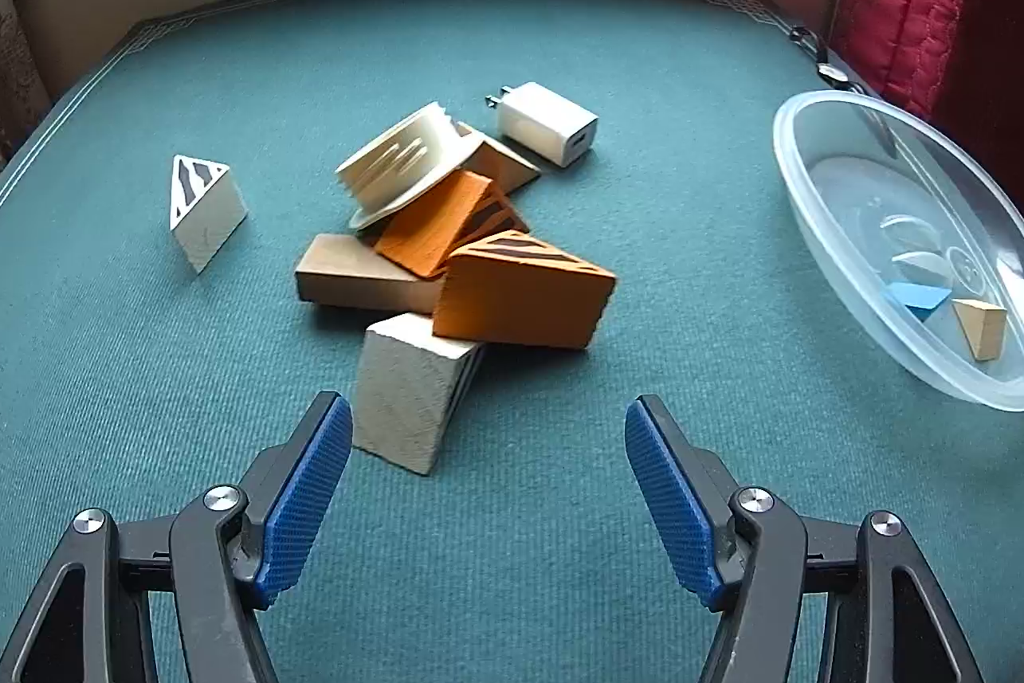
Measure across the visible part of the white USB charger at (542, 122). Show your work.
Physical span ~ 5.6 cm
Edges: (493, 96), (590, 147)
Apparent span = sqrt((590 - 493)**2 + (147 - 96)**2) = 110 px
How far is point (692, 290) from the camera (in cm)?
18.8
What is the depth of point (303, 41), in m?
0.344
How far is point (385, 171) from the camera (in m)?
0.173
